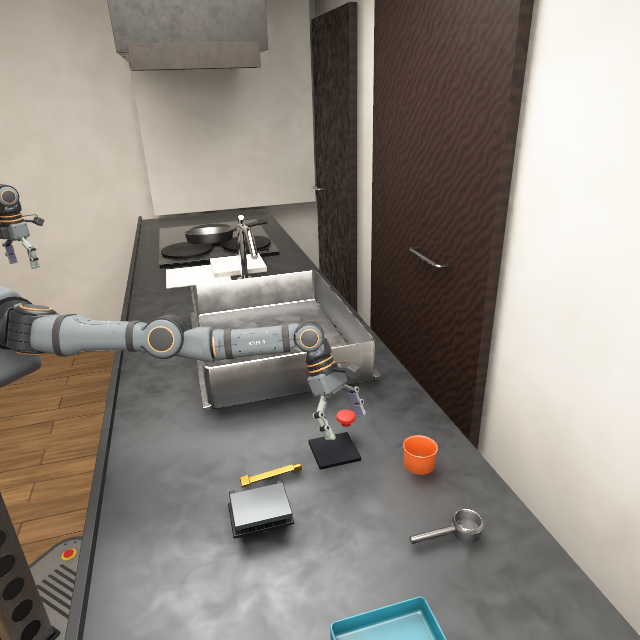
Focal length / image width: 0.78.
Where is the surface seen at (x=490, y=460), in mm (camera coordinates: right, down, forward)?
(672, 554, 2004)

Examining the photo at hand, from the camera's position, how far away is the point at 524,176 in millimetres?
1570

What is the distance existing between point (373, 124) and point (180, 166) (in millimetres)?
1381

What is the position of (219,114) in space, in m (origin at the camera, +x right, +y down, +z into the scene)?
(-0.634, -1.296, 3.204)

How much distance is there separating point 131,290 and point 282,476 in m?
1.351

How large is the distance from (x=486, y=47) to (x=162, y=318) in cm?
128.6

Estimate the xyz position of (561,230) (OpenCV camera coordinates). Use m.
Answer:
(0.689, -0.255, 1.450)

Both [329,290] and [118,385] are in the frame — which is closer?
[118,385]

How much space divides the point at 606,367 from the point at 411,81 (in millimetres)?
1368

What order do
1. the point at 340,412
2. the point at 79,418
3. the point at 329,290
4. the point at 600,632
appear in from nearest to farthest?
1. the point at 600,632
2. the point at 340,412
3. the point at 329,290
4. the point at 79,418

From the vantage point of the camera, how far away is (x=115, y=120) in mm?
3262

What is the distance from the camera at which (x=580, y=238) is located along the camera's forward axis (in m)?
1.385

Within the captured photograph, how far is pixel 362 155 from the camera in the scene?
113.05 inches

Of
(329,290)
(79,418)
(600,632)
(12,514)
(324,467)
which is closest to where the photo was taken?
(600,632)

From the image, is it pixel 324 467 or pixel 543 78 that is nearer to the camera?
pixel 324 467

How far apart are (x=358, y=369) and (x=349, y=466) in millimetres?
230

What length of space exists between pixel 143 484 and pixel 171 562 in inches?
9.21

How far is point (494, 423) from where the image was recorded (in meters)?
1.937

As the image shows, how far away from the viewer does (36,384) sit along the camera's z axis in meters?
3.282

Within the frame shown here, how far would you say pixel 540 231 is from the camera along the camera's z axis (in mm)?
1535

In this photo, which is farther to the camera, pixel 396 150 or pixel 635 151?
pixel 396 150

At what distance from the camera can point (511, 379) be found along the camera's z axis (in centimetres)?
178.9

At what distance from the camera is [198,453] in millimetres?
1205
